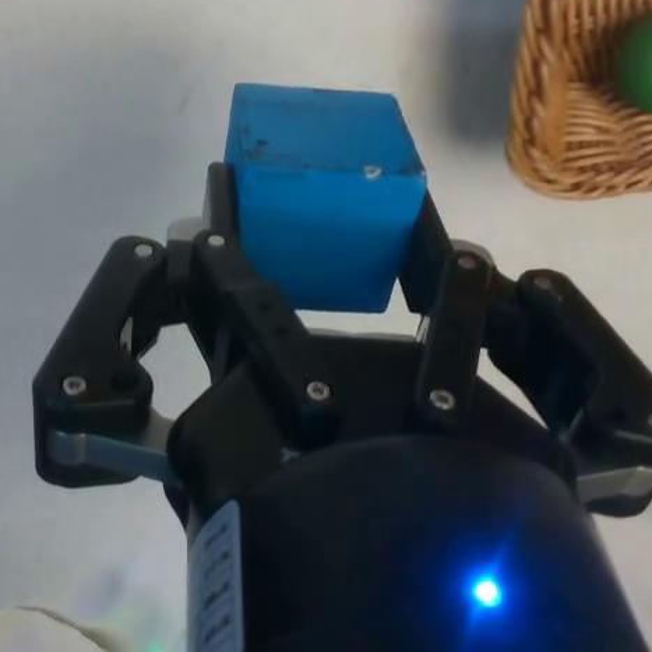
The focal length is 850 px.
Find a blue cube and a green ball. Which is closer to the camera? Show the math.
Blue cube: pixel (316, 215), depth ~ 19.7 cm
Green ball: pixel (638, 50), depth ~ 34.1 cm
Comparison: 19.7 < 34.1
Answer: blue cube
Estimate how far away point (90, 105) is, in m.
0.391
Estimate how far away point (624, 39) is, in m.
0.366
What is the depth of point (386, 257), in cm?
20.5
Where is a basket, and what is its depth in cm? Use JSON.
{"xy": [580, 143], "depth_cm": 36.6}
